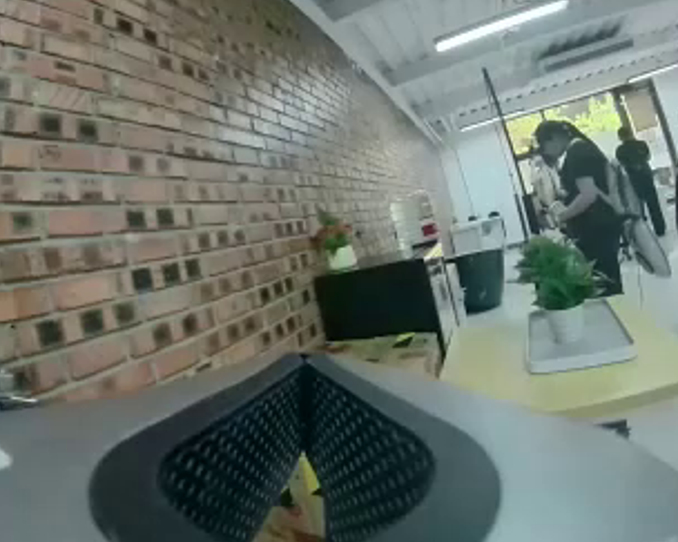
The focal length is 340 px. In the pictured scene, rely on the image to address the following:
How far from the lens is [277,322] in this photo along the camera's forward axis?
102.0cm

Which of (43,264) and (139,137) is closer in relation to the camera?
(43,264)

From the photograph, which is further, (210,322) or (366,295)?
(366,295)

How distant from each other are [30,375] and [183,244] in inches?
16.54

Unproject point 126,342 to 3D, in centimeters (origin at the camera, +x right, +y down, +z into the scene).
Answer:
(-39.9, 15.1, 58.1)

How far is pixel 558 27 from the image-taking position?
273.3cm

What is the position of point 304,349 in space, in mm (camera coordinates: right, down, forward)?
(-111, 258, 1120)

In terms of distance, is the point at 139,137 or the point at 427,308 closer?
the point at 139,137

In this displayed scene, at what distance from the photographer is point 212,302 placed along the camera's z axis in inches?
31.40

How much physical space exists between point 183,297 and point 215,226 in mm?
213

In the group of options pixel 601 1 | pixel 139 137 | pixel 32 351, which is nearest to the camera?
pixel 32 351

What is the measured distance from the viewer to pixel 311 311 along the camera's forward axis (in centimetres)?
119.9

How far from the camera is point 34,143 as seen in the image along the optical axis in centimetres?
42.9

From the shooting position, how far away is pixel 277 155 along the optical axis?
1148 mm

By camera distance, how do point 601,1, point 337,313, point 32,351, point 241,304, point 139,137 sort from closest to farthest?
point 32,351, point 139,137, point 241,304, point 337,313, point 601,1

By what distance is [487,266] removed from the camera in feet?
11.245

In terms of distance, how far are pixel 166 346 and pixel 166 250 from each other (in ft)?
0.675

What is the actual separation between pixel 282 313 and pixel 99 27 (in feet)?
3.016

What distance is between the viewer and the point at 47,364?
0.444 metres

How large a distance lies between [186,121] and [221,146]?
139 millimetres

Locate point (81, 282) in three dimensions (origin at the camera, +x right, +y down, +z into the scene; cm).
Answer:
(-45.4, 3.9, 51.2)

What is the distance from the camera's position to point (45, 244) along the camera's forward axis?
1.493 ft

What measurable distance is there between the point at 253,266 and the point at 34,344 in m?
0.593
